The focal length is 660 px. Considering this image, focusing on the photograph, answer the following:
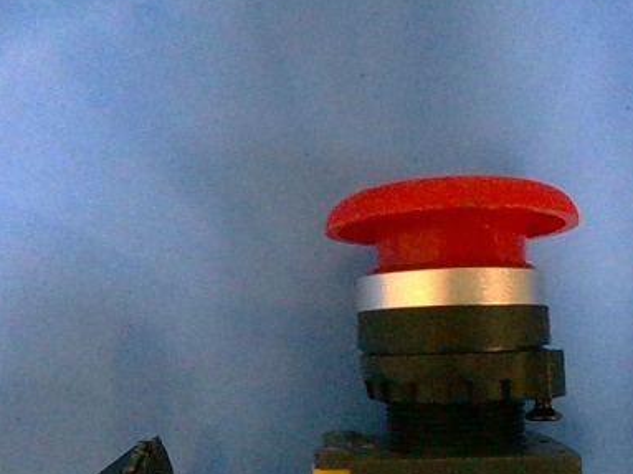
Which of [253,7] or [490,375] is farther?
[253,7]

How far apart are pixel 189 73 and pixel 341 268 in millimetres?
49

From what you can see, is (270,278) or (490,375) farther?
(270,278)

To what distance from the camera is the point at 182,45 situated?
0.135m

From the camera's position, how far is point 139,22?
0.135 metres

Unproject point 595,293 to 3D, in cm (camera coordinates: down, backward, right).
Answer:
(1.0, -11.6, 5.1)

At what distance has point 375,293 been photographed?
3.58 inches

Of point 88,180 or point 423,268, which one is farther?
point 88,180

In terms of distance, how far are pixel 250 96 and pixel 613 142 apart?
0.228ft

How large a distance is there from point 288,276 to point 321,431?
29 mm

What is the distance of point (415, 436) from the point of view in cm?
8.8

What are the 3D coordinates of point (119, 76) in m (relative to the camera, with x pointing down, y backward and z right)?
(-0.030, -0.133, -0.037)

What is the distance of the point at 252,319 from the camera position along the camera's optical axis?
0.121m

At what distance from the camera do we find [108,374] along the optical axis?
121 millimetres

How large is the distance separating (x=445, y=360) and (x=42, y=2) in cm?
10.6

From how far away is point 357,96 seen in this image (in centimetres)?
13.1

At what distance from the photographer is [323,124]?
130 millimetres
